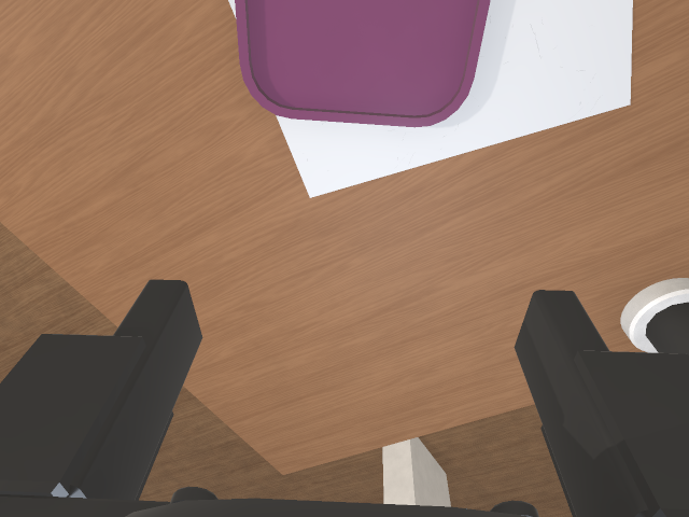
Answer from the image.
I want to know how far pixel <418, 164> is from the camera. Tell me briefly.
0.379 m from the camera.
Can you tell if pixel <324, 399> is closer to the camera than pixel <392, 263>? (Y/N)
N
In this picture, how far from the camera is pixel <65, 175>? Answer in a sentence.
The depth is 0.405 m.
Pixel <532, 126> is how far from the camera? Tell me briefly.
Roughly 0.356 m.
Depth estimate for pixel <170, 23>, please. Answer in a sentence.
The camera is 0.329 m from pixel <170, 23>.
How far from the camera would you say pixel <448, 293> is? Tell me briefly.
About 0.459 m from the camera.
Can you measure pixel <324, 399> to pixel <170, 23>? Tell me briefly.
Somewhere around 0.452 m.
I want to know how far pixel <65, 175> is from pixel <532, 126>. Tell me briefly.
Just about 0.428 m.
